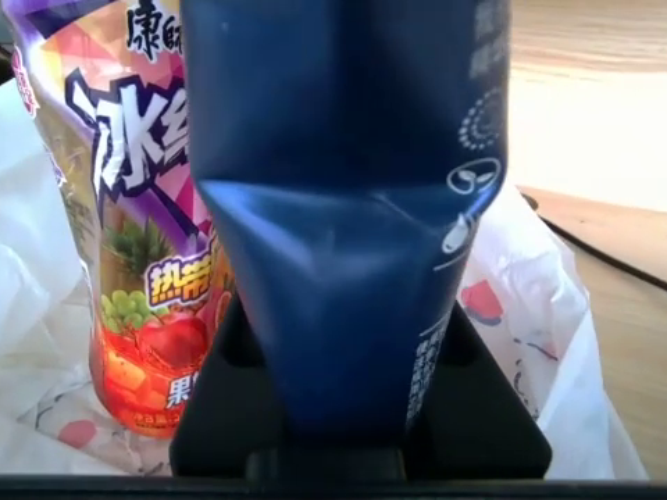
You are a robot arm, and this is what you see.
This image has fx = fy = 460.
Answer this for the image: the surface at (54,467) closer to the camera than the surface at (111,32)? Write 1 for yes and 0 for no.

0

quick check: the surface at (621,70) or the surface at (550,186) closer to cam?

The surface at (621,70)

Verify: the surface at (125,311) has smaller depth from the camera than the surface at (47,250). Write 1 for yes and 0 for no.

1

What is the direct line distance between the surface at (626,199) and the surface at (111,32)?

42.7 centimeters

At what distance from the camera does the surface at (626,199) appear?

40.5 centimeters

